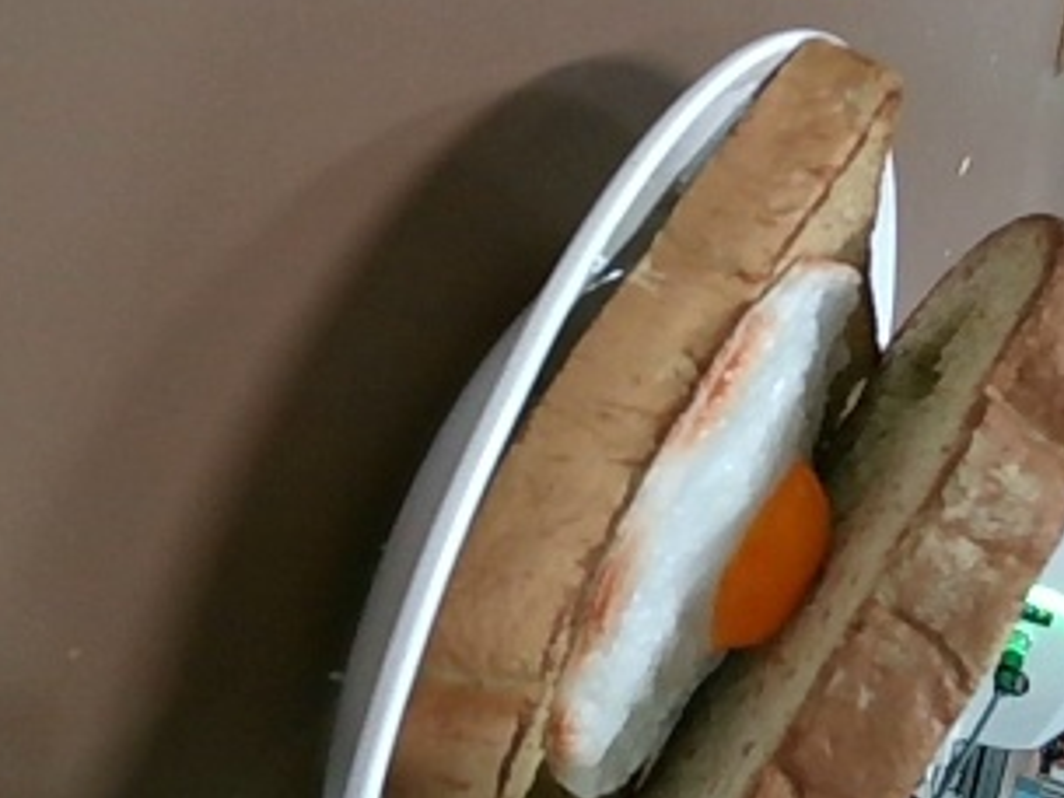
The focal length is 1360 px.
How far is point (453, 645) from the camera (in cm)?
17.5
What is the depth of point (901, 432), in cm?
22.3
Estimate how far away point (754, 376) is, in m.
0.19
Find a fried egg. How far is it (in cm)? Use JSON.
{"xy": [722, 537], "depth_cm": 19.8}
